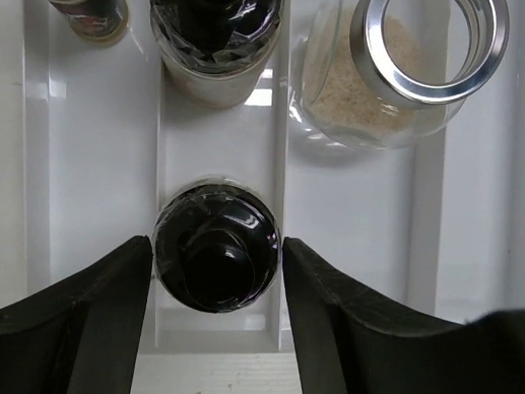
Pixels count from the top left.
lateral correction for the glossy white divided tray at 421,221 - right
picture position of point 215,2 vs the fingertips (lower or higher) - higher
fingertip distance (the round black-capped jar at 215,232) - 0.7 inches
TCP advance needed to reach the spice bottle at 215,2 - 3.0 inches
